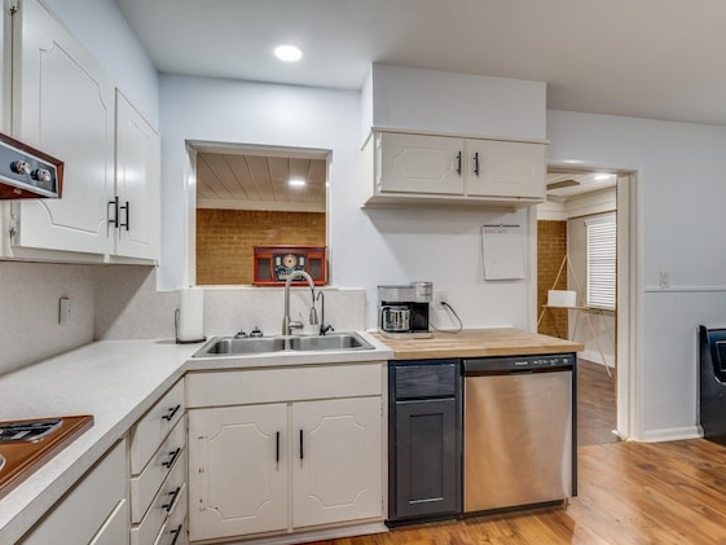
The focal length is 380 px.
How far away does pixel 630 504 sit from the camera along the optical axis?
6.75 feet

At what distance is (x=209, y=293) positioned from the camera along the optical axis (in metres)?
2.16

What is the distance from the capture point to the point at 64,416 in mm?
961

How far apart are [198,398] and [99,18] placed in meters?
1.57

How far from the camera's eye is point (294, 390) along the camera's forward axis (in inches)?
66.3

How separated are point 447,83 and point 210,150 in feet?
4.91

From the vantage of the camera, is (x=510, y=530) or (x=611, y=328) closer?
(x=510, y=530)

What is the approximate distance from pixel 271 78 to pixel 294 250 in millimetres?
1034

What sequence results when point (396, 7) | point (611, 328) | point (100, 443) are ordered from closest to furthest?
1. point (100, 443)
2. point (396, 7)
3. point (611, 328)

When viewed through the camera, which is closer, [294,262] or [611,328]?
[294,262]

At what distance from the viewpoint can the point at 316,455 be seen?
171 centimetres

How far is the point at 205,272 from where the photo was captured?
500 centimetres

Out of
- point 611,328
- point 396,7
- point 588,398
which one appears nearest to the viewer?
point 396,7

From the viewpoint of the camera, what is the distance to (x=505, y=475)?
1.89 metres

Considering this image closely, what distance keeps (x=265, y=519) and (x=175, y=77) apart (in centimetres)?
240

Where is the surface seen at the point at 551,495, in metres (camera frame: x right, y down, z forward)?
(0.96, 1.14, 1.95)

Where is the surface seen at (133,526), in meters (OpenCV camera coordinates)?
(-0.66, 0.74, 1.08)

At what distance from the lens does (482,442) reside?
1852mm

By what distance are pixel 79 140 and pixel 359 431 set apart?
5.18 ft

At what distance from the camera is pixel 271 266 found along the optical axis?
90.0 inches

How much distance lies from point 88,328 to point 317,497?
4.82ft

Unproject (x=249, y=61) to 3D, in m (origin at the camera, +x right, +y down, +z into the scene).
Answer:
(-0.63, -1.16, 2.06)
